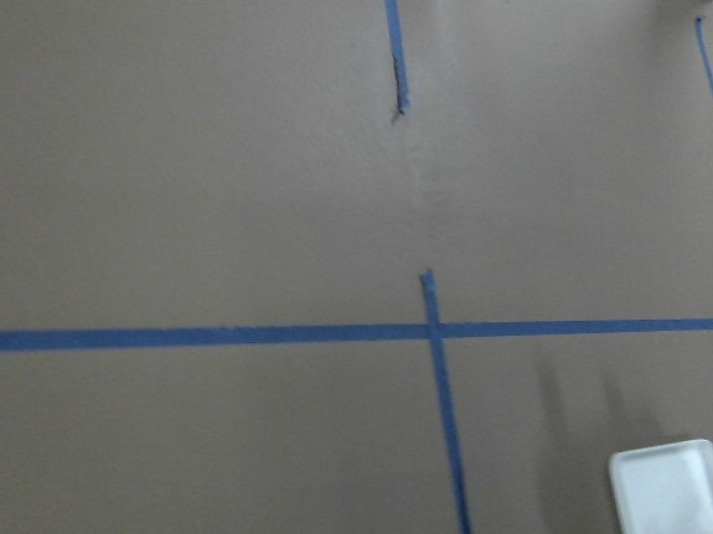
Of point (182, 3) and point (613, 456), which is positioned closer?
point (182, 3)

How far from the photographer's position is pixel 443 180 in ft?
1.378

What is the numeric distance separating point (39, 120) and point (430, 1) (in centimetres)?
30.0

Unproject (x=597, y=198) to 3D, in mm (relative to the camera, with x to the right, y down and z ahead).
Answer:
(210, -60, 499)

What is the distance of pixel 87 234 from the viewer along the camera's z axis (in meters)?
0.299

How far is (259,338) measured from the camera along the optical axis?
1.083 ft

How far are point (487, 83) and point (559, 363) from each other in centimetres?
22.9

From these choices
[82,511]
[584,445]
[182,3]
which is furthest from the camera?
[584,445]

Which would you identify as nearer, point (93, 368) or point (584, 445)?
point (93, 368)

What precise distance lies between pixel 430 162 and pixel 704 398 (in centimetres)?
33.8

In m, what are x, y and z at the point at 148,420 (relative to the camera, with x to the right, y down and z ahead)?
(-0.105, 0.078, 0.294)

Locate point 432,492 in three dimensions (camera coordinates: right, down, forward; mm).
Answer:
(47, 142, 363)

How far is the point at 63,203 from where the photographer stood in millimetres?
296

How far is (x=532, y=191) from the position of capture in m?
0.462

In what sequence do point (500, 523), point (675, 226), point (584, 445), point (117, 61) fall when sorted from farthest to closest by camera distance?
point (675, 226) → point (584, 445) → point (500, 523) → point (117, 61)

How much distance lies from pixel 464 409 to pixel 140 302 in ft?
0.712

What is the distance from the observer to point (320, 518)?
1.068 ft

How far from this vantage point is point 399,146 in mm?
407

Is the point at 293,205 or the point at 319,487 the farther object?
the point at 293,205

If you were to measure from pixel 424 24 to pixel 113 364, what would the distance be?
33.0cm

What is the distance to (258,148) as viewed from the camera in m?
0.354

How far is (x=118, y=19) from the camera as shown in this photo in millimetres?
328

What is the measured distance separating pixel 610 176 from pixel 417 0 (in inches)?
9.12
